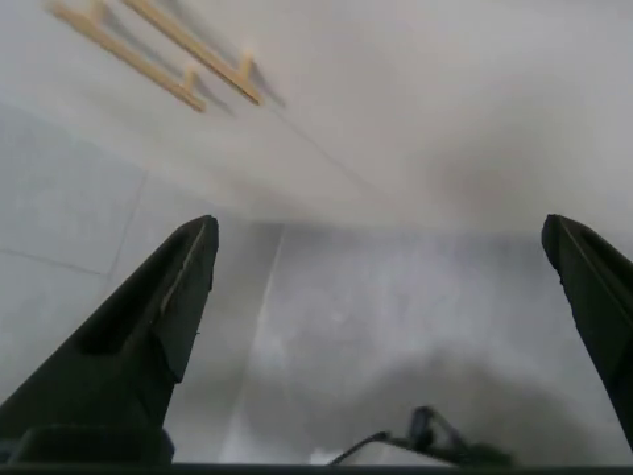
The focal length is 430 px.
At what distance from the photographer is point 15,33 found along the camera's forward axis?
43.6cm

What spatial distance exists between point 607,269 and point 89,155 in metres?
0.787

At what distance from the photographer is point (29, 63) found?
1.628 feet

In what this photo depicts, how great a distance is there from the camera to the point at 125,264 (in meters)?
0.801

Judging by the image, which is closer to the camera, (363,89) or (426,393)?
(363,89)

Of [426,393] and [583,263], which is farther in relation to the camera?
[426,393]

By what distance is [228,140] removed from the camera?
0.564m

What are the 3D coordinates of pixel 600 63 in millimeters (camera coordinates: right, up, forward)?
(191, 117, 273)

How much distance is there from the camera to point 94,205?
2.463 feet

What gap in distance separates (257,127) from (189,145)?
0.533ft

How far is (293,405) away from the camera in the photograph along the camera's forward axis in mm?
995

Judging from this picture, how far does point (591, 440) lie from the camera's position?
1.954 feet

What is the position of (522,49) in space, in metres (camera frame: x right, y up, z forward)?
(0.140, 0.128, 0.280)

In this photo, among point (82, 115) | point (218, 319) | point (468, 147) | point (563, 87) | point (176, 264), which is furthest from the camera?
point (218, 319)

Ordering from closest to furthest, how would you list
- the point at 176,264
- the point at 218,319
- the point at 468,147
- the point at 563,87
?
the point at 176,264
the point at 563,87
the point at 468,147
the point at 218,319

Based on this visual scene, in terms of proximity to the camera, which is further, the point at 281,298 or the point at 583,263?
the point at 281,298

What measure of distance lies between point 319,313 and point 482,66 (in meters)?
0.743

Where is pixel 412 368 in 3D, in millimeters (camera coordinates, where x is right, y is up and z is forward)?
(184, -252, 816)

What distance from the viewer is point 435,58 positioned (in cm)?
31.2

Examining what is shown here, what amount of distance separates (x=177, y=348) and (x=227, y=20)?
12.12 inches

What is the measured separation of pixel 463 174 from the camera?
48.5 centimetres

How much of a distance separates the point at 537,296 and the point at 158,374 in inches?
28.70

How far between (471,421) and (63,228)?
0.745m
